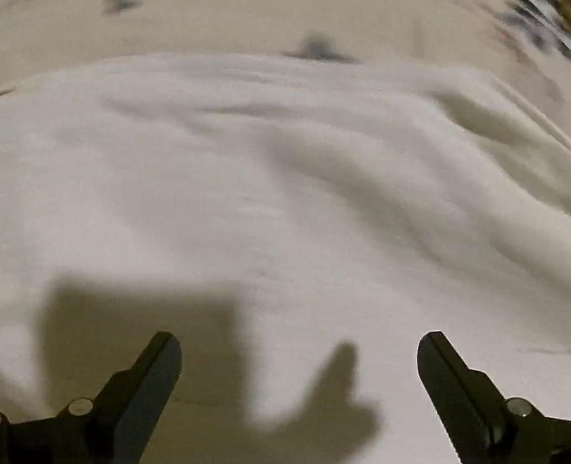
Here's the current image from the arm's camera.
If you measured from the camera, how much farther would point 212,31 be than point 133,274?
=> 2.9 cm
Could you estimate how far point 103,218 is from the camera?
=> 14.0 cm
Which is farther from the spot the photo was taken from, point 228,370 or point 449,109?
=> point 449,109
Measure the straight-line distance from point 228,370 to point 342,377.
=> 4.4 cm
